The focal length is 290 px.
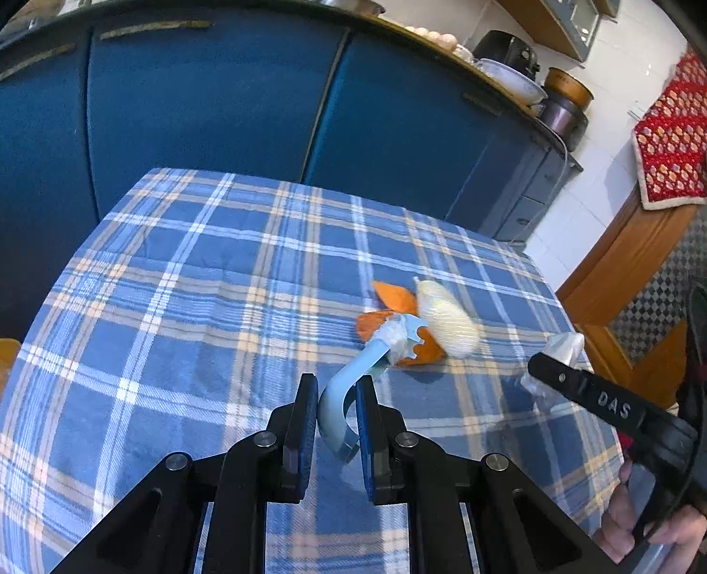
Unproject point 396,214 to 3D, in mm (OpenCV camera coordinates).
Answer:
(53, -89, 346)

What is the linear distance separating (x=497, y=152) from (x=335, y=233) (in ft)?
2.250

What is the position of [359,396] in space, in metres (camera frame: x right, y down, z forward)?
(0.002, 0.039, 0.100)

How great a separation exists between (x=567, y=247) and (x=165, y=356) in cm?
153.4

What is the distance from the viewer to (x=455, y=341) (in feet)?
0.521

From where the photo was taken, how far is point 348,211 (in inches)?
12.41

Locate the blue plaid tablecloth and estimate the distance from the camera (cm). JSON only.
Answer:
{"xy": [180, 291], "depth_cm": 17.6}

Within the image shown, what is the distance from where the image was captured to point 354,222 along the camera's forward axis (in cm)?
30.1

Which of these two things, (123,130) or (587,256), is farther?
(587,256)

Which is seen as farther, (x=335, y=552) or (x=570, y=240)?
(x=570, y=240)

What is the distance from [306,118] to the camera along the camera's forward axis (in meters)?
0.423

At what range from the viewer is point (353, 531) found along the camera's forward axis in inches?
4.25

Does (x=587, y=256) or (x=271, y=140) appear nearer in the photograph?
(x=271, y=140)

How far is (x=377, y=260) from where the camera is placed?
0.266 metres

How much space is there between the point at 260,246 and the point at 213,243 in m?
0.040

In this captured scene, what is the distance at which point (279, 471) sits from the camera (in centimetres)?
6.3

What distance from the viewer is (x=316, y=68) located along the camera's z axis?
1.180 ft

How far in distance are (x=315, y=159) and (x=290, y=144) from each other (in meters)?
0.062

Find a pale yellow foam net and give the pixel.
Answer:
(448, 322)
